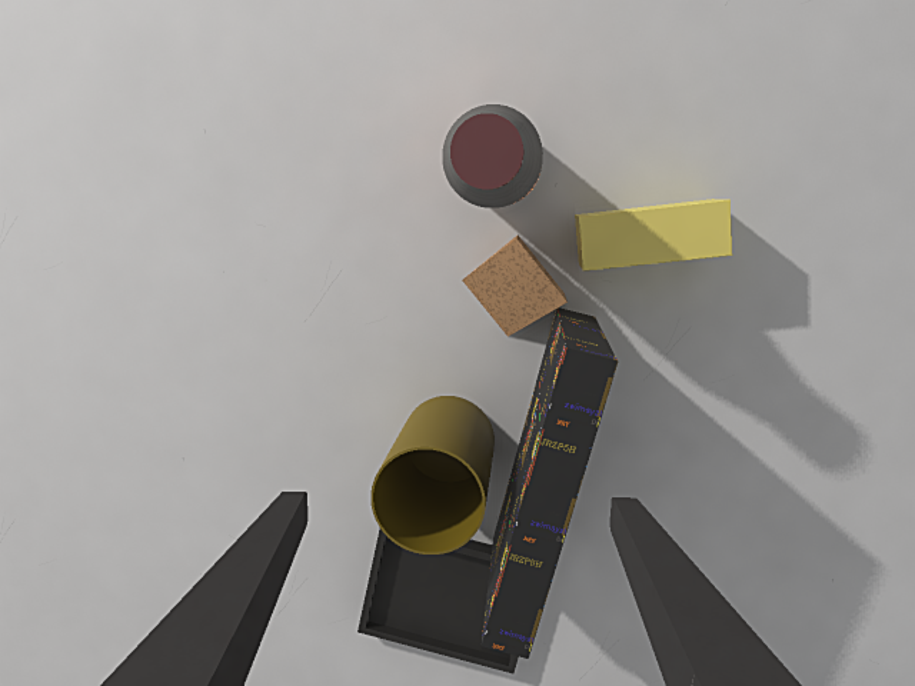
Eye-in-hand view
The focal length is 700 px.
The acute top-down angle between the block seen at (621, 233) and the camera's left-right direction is 7 degrees.
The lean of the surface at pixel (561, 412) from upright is 90 degrees.
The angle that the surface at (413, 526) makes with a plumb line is 0 degrees.
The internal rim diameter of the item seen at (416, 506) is 0.058 m.
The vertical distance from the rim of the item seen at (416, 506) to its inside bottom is 0.092 m.
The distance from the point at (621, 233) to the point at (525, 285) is 0.061 m.
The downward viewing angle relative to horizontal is 77 degrees.
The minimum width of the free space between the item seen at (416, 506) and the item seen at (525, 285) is 0.049 m.
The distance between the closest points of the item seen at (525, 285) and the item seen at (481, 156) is 0.019 m.
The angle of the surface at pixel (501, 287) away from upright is 49 degrees.
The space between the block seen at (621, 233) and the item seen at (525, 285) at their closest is 0.017 m.
